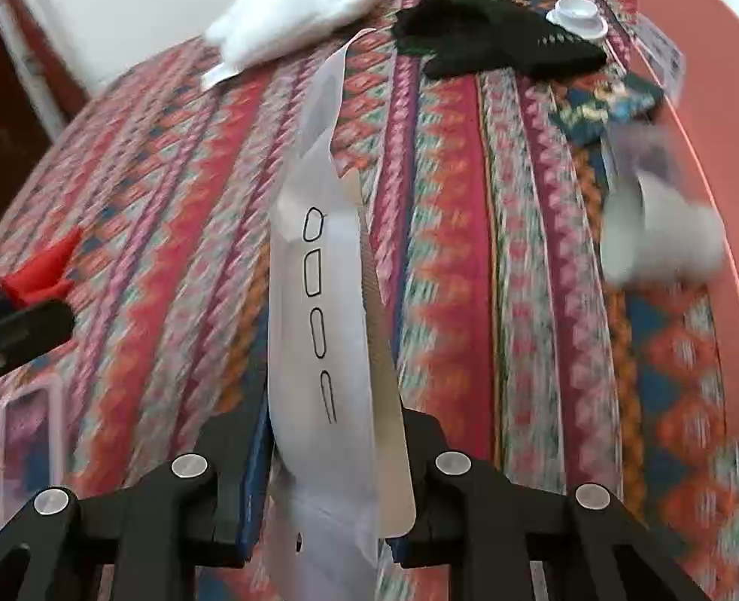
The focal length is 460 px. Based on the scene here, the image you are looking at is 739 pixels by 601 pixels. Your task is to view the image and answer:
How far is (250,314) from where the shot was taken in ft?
0.93

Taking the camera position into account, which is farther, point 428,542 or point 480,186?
point 480,186

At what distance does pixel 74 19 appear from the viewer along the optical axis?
0.66 m

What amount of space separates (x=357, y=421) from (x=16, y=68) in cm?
97.3

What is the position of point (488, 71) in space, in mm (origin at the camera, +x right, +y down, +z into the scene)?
(109, -195, 360)

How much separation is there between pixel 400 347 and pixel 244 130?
0.907ft

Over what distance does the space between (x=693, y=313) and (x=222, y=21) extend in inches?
21.23

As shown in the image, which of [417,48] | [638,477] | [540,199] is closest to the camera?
[638,477]

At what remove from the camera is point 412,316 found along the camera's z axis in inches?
10.10

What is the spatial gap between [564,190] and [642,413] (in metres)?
0.15

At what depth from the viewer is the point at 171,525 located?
0.06m

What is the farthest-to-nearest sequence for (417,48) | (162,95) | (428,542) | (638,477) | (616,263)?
(162,95) > (417,48) > (616,263) > (638,477) > (428,542)

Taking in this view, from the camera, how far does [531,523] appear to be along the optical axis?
7.1cm

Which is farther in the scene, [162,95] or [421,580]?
[162,95]

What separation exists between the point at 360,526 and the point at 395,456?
1.4 cm

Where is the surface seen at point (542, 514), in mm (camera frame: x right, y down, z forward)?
(31, 38, 73)

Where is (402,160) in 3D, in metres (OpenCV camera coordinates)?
(0.025, -0.101, 0.327)

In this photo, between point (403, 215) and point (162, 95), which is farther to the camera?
point (162, 95)

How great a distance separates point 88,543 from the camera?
61mm

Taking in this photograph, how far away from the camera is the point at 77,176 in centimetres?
47.2

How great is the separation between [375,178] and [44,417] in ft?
0.99

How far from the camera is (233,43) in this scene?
16.86 inches

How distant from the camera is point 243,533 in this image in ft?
0.22
